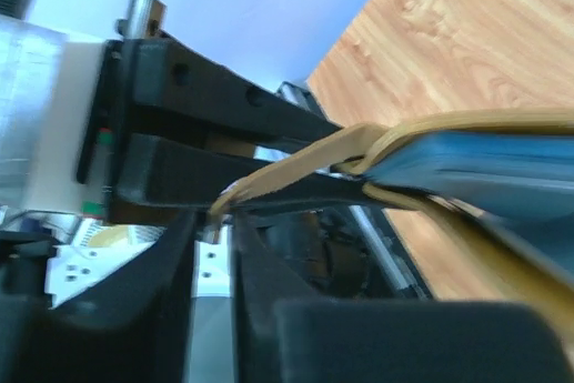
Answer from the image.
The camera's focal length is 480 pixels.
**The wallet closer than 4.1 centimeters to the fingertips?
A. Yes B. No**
B

